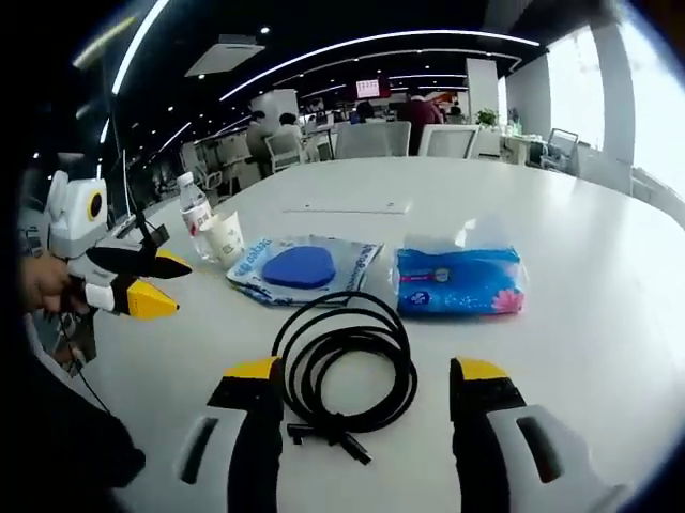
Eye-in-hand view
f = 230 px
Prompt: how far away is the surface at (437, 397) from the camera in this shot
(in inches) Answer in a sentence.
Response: The camera sees the surface at (437, 397) at a depth of 6.0 inches.

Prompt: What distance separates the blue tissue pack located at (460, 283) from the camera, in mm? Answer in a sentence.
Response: The distance from the camera to the blue tissue pack located at (460, 283) is 216 millimetres.

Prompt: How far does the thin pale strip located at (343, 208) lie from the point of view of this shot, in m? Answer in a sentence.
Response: The depth of the thin pale strip located at (343, 208) is 0.478 metres.

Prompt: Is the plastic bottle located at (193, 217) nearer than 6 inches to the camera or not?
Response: no

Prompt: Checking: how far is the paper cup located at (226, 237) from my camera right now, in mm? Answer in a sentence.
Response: Along the camera's viewing axis, the paper cup located at (226, 237) is 327 millimetres out.

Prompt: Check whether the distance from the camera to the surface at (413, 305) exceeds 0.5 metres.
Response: no

